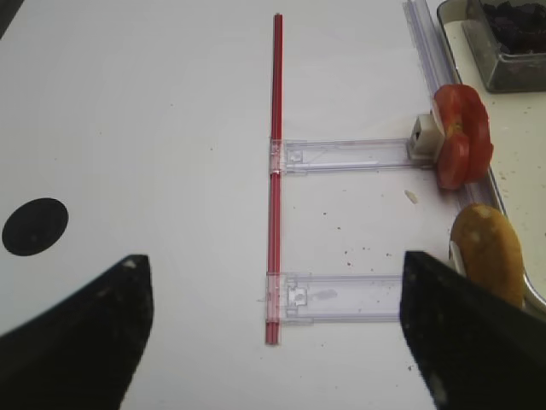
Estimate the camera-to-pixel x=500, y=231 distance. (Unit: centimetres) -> 25.3 centimetres
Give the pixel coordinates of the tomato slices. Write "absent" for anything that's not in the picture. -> x=461, y=135
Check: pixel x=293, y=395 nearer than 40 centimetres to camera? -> Yes
